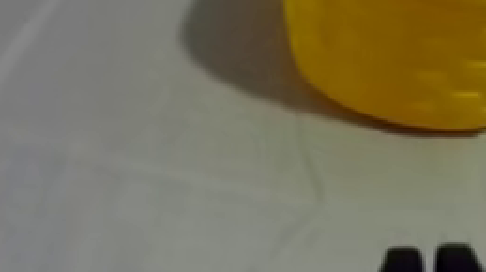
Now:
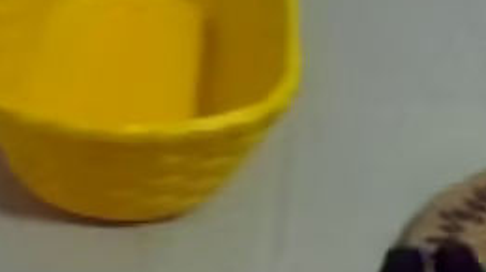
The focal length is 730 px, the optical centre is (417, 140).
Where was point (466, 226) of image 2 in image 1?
out of view
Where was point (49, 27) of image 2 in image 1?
out of view
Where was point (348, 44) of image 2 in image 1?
out of view
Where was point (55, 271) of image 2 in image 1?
[332, 164]
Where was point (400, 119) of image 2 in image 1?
out of view
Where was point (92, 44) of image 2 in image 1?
out of view
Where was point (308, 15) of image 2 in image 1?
out of view
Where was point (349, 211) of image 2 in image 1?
out of view
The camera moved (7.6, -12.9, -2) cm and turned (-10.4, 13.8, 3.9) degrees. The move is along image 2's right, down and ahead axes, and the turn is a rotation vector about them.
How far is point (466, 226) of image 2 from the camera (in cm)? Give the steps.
Same point in image 1: out of view, so can't triangulate
Estimated depth ≈ 51.1 cm
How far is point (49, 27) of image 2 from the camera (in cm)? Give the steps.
Same point in image 1: out of view, so can't triangulate
Estimated depth ≈ 47.8 cm
